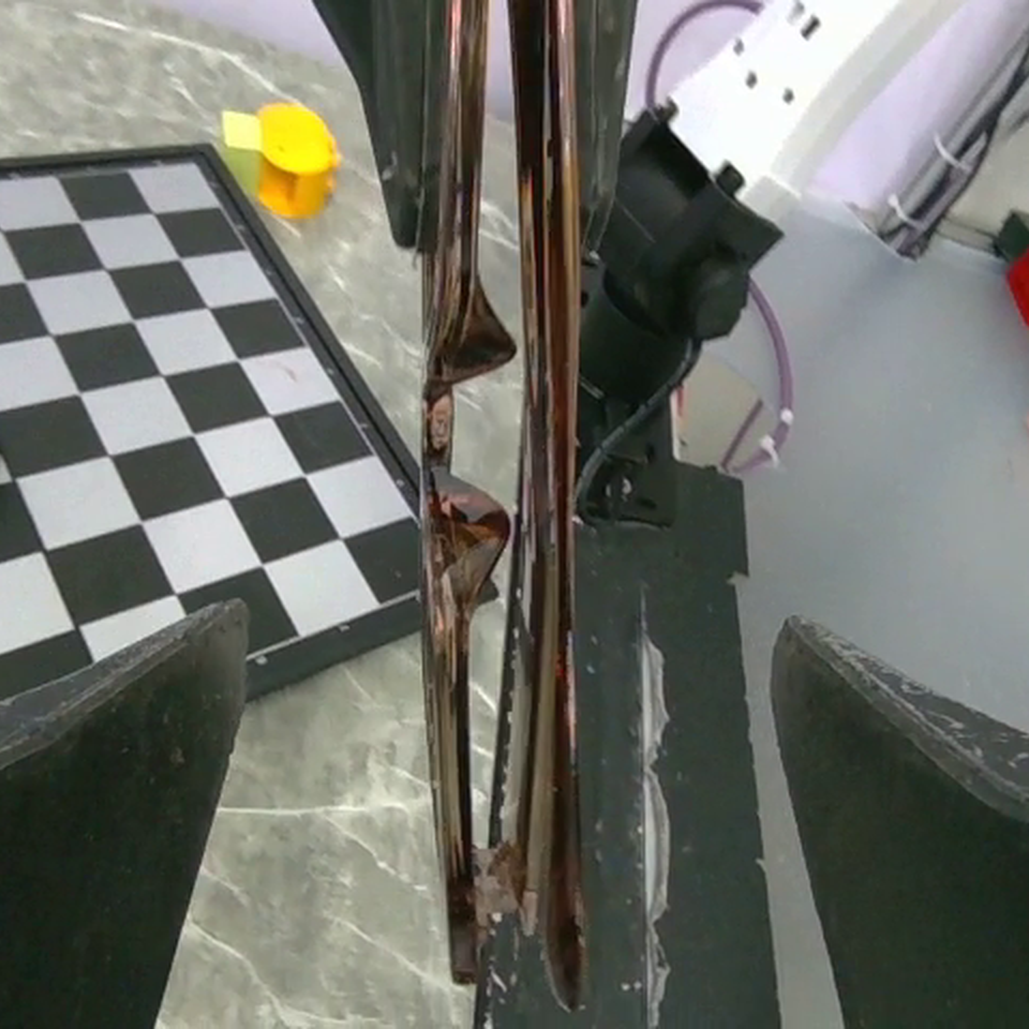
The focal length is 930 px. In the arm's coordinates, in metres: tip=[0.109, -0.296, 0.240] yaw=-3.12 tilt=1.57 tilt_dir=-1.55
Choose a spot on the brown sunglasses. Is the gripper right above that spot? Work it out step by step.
Brown sunglasses: at (453, 365)
Going straight down, the gripper lands at: (330, 967)
Error right in the image ≈ -0.020 m, ignoring height (the point only appears right of the landing spot because of the viewpoint)
Error up in the image ≈ 0.007 m
Image right, in the arm's axes = (cos(yaw), sin(yaw)) = (cos(-3.12), sin(-3.12)) = (-1.000, -0.022)
Image up, in the arm's axes = (-sin(yaw), cos(yaw)) = (0.022, -1.000)
Move = error right × image right + error up × image up = -0.020 × (-1.000, -0.022) + 0.007 × (0.022, -1.000) = (0.020, -0.007) m
New position = tip + move = (0.109, -0.296) + (0.020, -0.007) = (0.129, -0.303) m
Distance to move = √(0.020² + (-0.007)²) = 0.021 m
Lined up (within 0.02 m)? 0.021 ≥ 0.02, so no
